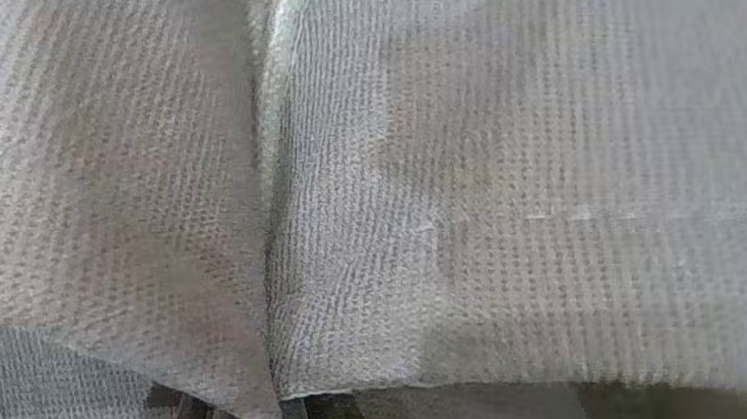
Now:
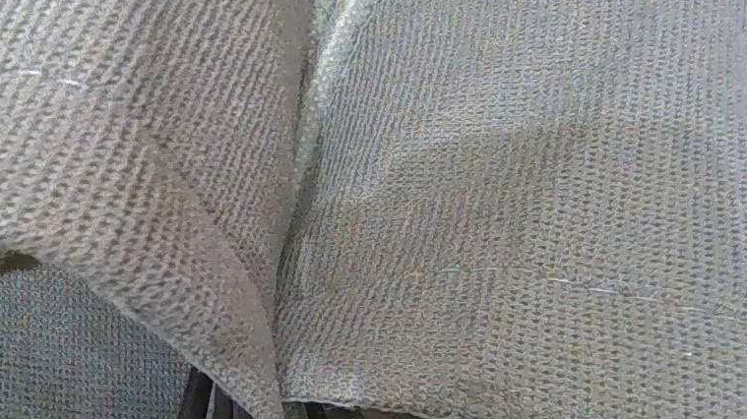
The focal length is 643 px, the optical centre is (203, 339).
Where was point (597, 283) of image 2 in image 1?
moved
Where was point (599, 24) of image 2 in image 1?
out of view
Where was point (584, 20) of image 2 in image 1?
out of view
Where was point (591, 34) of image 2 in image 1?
out of view
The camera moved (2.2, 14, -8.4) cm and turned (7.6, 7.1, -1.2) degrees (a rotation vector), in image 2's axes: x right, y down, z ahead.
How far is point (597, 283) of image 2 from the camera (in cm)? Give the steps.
Same point in image 1: it moved, so can't triangulate
Estimated depth ≈ 10.9 cm
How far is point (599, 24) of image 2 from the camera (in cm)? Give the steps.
Same point in image 1: out of view, so can't triangulate
Estimated depth ≈ 13.2 cm
